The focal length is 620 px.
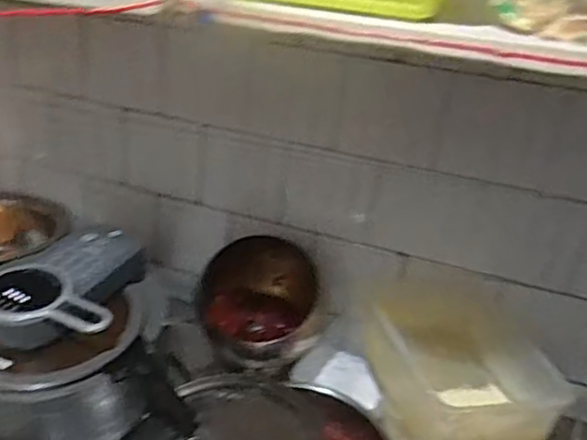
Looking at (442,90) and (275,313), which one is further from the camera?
(275,313)

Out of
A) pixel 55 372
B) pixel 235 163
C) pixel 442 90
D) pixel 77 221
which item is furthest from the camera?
pixel 77 221

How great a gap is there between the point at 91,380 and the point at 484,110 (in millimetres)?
670

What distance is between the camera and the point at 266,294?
1.112 meters

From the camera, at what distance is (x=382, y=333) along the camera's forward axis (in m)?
0.926

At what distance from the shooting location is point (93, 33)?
3.471ft

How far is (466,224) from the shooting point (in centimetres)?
99.9

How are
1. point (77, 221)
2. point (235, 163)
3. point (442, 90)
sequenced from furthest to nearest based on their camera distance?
point (77, 221) > point (235, 163) > point (442, 90)

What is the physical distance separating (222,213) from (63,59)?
1.323 ft

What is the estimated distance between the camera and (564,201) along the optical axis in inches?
37.72

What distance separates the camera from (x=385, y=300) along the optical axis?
1.102 metres

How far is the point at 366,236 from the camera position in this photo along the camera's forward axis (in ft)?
3.521

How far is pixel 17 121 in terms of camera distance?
118.7cm

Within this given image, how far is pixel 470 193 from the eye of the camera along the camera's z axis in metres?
0.971

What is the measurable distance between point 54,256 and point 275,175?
1.290 feet

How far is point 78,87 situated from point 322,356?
0.664 m

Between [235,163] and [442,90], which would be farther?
[235,163]

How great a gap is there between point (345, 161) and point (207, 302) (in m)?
0.340

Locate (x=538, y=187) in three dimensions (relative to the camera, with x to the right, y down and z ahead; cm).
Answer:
(35.2, -4.7, 94.7)

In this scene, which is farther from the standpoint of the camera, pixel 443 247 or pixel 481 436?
pixel 443 247

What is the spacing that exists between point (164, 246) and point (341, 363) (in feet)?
1.301

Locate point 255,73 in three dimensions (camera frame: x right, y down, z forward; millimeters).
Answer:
(-63, -239, 1012)

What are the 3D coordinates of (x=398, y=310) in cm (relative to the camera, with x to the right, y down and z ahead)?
(17.9, 15.7, 110.3)
